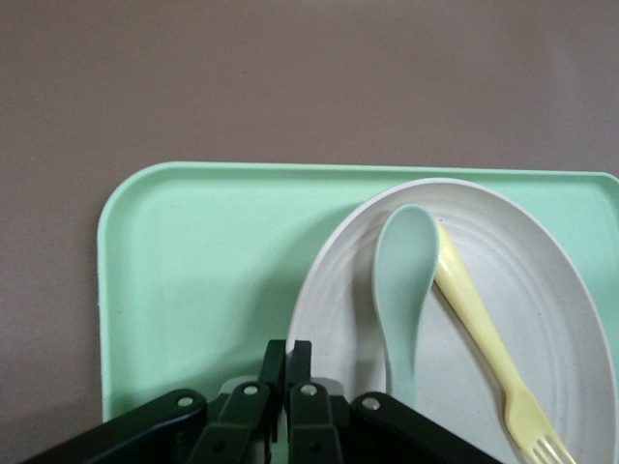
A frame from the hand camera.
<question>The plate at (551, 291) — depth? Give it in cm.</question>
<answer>20.5 cm</answer>
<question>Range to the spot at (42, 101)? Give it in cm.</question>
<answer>16.8 cm</answer>
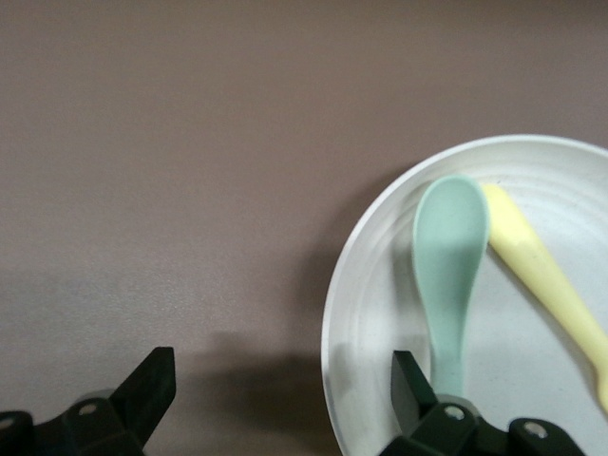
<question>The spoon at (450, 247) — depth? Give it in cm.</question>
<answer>17.7 cm</answer>
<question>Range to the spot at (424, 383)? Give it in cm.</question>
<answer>12.3 cm</answer>
